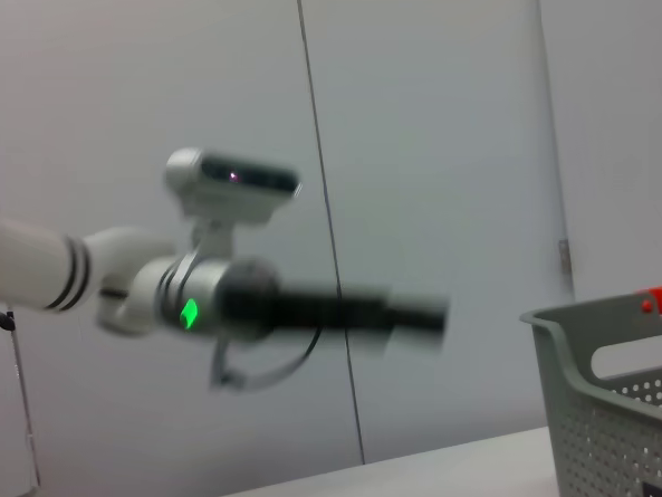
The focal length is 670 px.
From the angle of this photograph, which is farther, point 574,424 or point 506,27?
point 506,27

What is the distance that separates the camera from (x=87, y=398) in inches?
34.11

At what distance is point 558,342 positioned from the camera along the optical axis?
44.6 centimetres

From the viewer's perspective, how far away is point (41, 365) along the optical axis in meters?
0.86

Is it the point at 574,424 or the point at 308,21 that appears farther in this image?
the point at 308,21

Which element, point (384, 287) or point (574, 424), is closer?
point (574, 424)

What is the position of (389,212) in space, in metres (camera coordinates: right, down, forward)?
(0.075, -0.046, 0.877)

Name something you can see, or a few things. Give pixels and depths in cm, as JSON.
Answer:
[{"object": "bin", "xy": [613, 420], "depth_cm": 41.1}]

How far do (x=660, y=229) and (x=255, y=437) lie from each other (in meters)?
0.55

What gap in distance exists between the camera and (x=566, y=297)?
887 mm

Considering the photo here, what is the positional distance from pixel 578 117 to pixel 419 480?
471mm

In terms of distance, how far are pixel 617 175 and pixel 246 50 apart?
474 millimetres

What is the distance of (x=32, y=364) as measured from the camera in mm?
859

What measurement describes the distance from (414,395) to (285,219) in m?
0.29

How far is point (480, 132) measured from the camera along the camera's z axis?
876 mm

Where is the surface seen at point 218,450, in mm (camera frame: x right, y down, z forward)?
(-147, 263, 881)

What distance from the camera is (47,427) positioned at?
86.3 centimetres

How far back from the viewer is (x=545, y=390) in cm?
49.3
